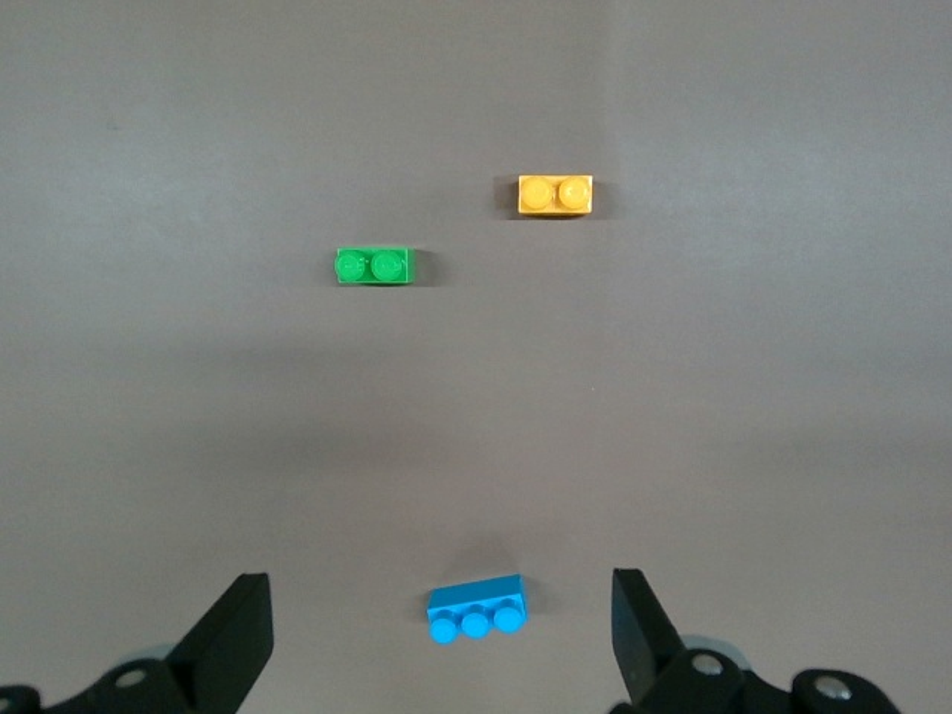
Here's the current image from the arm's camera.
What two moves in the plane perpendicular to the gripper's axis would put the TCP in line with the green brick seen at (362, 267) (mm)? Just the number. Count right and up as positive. [-91, 115]
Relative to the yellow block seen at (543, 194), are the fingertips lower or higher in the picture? Lower.
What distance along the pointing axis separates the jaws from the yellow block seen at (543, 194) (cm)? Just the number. 33.8
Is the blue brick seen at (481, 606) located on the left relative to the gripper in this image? No.
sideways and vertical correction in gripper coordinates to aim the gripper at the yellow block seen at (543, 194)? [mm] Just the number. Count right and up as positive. [63, 176]
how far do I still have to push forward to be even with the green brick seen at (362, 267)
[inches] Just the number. 13.3
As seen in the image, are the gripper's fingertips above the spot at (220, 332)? No.
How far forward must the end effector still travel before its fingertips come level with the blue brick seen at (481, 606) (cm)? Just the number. 37.2
